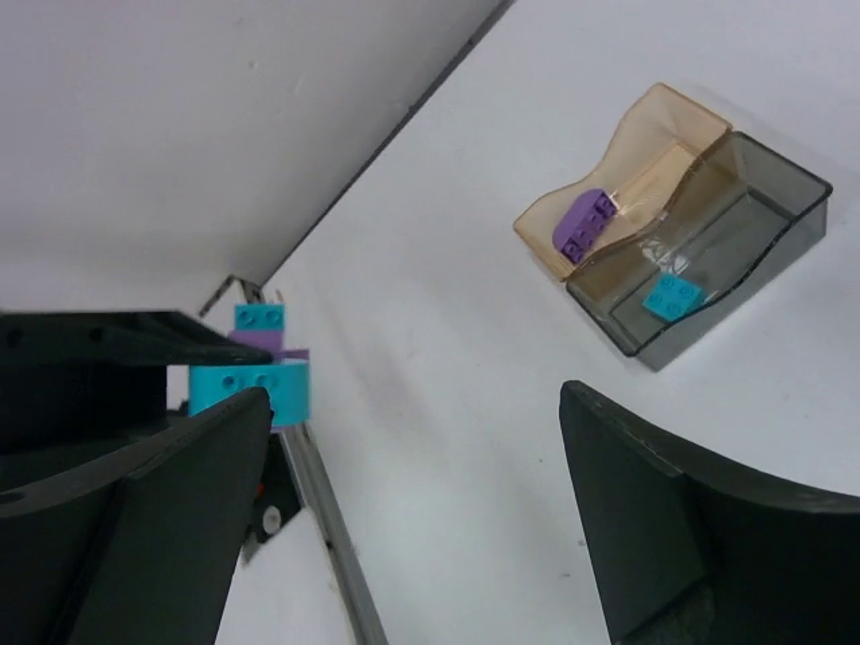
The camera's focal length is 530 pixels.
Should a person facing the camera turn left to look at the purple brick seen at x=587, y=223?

yes

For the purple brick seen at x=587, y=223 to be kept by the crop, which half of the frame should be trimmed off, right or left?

left

